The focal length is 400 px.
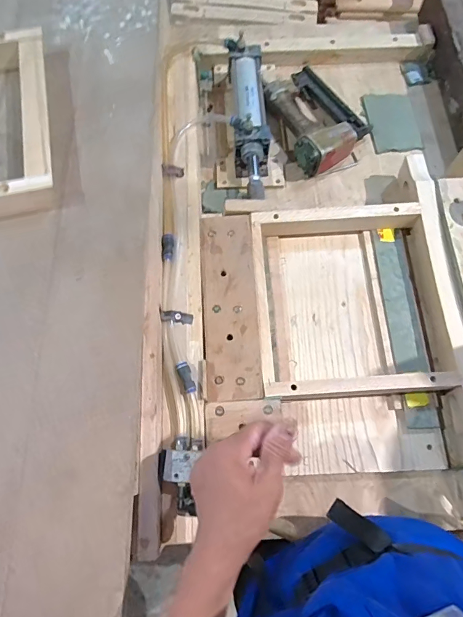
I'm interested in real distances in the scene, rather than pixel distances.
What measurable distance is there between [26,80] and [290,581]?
0.712m

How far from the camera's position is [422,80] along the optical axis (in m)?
0.820

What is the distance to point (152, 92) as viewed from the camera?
624 millimetres

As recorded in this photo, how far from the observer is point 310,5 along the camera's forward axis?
1.473 meters

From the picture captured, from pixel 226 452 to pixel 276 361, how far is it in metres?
0.241

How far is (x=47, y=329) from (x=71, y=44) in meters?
0.479

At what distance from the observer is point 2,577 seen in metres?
0.397

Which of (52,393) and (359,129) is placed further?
(359,129)

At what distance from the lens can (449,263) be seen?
606mm

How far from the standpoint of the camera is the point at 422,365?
23.36 inches

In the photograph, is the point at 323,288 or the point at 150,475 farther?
the point at 323,288

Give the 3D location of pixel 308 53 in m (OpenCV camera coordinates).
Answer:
(0.157, -0.520, 0.822)

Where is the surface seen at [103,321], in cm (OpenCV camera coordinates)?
(-15.3, 1.6, 48.2)

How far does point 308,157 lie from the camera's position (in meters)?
0.698

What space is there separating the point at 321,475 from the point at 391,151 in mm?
593

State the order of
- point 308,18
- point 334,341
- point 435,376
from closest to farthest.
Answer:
point 435,376
point 334,341
point 308,18

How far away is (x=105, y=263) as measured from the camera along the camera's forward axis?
50.5cm

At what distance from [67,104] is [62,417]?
456 millimetres

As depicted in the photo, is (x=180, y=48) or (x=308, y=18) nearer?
(x=180, y=48)

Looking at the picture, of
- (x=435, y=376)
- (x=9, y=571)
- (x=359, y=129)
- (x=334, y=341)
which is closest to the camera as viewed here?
(x=9, y=571)

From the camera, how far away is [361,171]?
0.754 metres

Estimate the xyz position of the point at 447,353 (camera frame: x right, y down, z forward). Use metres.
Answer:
(0.310, 0.065, 0.577)

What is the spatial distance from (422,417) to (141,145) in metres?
0.555
